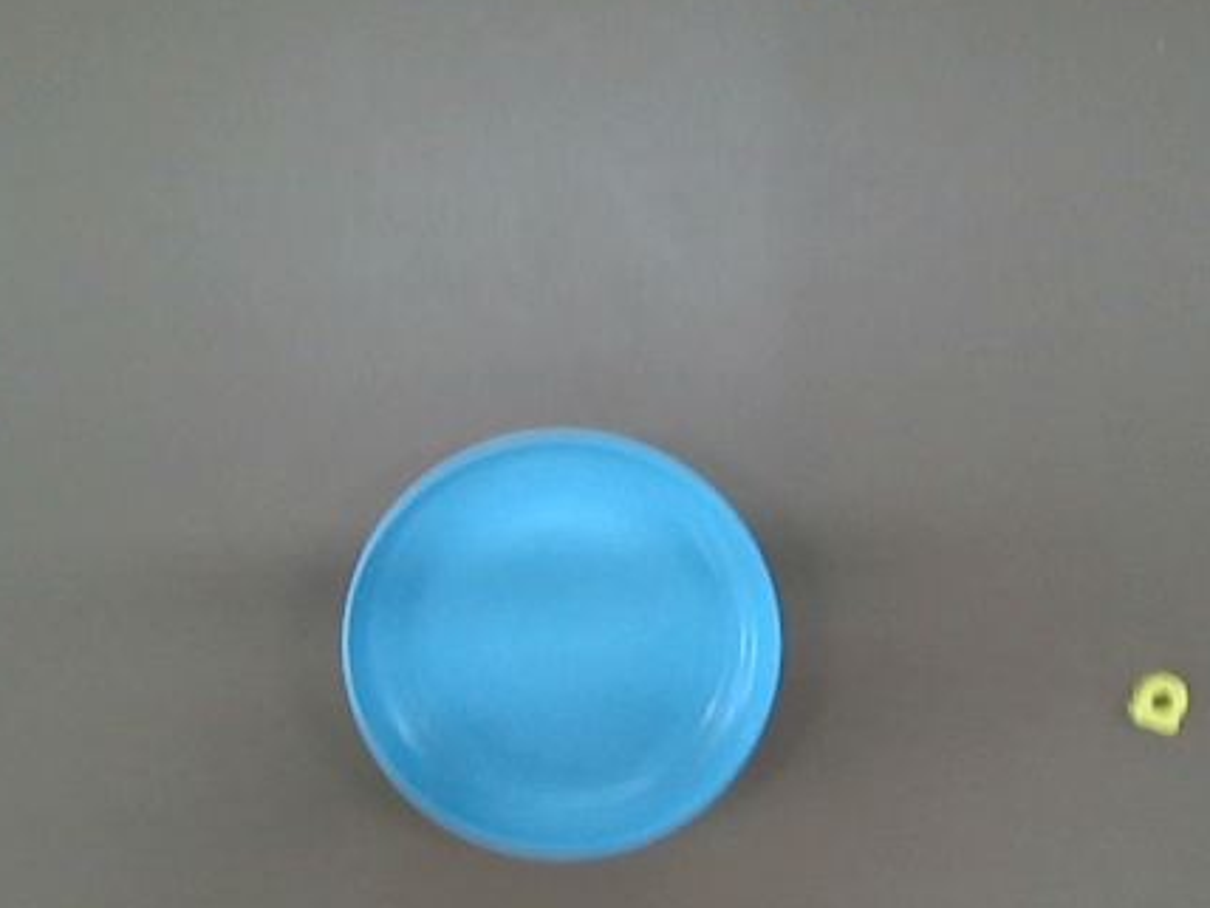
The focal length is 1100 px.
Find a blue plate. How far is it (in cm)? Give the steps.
Location: (561, 609)
Edge pixels: (343, 644), (778, 644)
Span in pixels = 778 - 343 = 435 px
Physical span ≈ 19.6 cm
Depth = focal length · physical span / span in pixels = 1100 · 19.6 / 435 = 49.6 cm
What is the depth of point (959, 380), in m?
0.50
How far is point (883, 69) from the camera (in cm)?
47.6
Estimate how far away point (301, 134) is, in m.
0.47
